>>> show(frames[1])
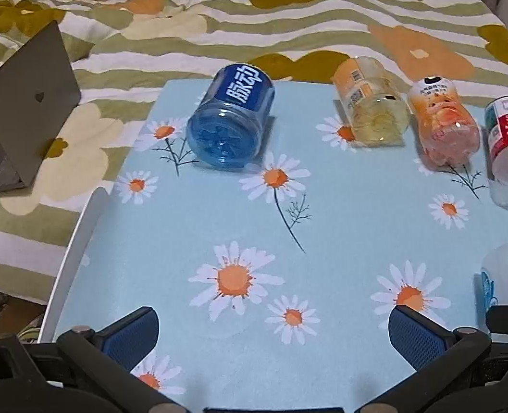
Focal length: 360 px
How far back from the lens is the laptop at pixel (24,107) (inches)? 21.2 in
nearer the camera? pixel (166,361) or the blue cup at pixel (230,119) pixel (166,361)
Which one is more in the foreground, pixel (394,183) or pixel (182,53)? pixel (394,183)
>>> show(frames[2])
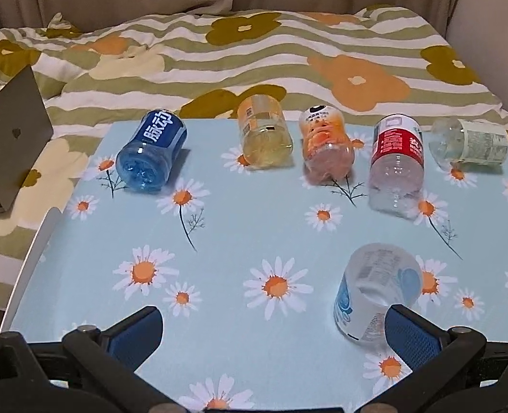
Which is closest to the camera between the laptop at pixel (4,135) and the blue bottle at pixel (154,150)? the blue bottle
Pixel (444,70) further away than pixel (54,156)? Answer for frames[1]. yes
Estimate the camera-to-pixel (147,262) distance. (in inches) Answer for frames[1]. 10.7 in
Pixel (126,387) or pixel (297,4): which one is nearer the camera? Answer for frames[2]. pixel (126,387)
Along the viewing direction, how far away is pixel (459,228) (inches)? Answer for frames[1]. 11.0 in
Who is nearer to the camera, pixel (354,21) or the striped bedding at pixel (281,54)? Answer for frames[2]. the striped bedding at pixel (281,54)
